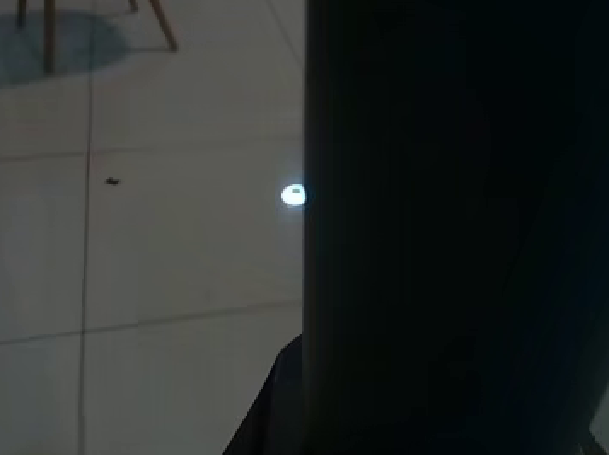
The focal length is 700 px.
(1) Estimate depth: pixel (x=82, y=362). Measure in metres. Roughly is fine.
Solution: Approx. 1.02 m.
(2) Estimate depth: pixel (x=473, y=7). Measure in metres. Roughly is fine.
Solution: Approx. 0.05 m.
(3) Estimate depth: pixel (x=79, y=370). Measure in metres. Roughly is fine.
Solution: Approx. 1.01 m.
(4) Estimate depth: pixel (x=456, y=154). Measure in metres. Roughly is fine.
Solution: Approx. 0.05 m.
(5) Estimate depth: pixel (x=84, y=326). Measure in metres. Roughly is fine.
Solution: Approx. 1.08 m.
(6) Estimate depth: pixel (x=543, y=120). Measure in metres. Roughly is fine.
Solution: Approx. 0.05 m.
